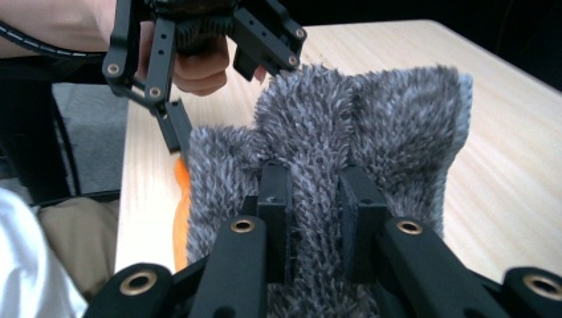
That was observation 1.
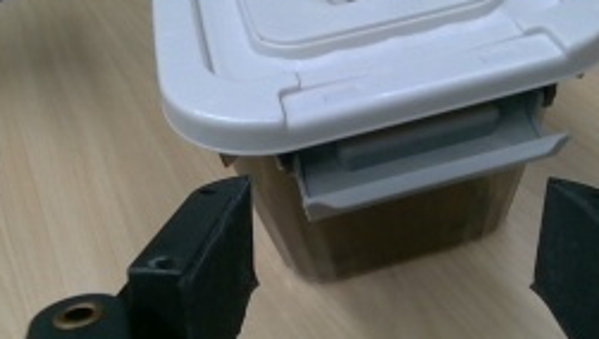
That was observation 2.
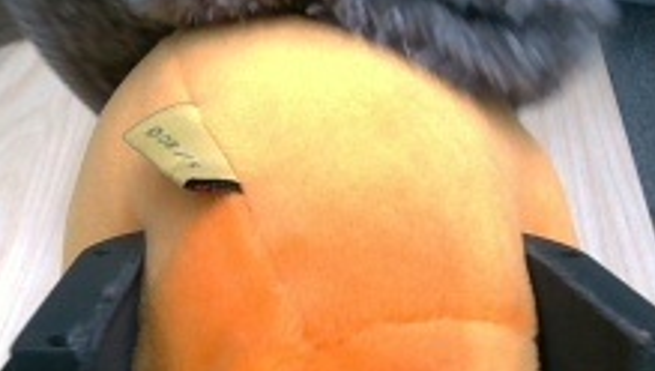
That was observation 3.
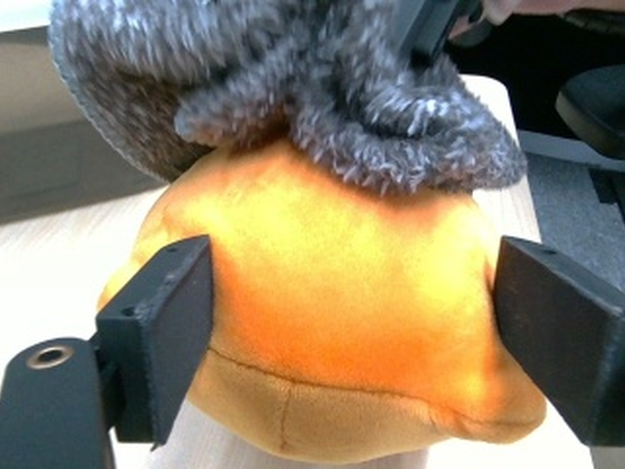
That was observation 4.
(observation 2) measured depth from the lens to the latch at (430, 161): 17.2cm.
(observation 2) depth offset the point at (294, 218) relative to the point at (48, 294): -7.4cm.
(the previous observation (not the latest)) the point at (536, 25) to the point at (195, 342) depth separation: 3.4cm.
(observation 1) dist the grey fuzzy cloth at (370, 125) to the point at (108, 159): 130.7cm.
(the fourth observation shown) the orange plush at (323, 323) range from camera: 8.8cm.
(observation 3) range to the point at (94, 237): 10.4cm.
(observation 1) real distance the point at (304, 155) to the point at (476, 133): 35.0cm.
